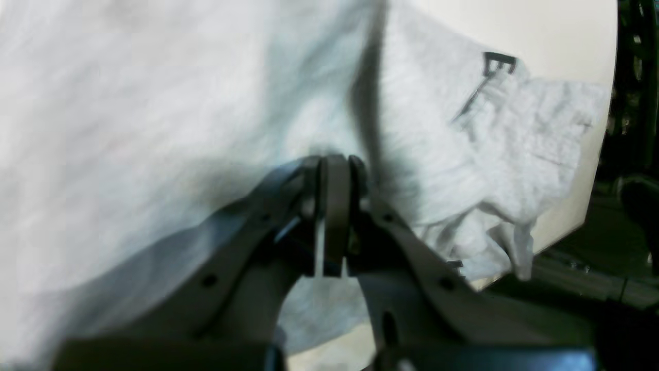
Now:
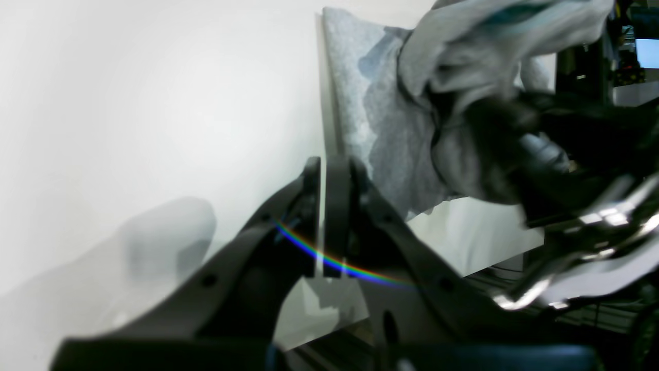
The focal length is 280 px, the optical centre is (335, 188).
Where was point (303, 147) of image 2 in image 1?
hidden
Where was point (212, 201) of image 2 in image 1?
hidden
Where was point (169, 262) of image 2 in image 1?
hidden
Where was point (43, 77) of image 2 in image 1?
out of view
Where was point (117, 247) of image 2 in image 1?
hidden
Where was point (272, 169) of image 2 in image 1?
hidden
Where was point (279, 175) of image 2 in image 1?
hidden
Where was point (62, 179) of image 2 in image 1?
out of view
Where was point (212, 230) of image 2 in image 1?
hidden
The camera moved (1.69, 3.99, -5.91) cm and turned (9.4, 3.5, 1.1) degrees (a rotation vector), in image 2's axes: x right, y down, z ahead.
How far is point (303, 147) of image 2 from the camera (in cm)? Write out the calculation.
In image 1: hidden, so can't triangulate
Estimated depth: about 19.7 cm
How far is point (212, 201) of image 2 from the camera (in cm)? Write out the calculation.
In image 1: hidden, so can't triangulate
Estimated depth: about 15.9 cm
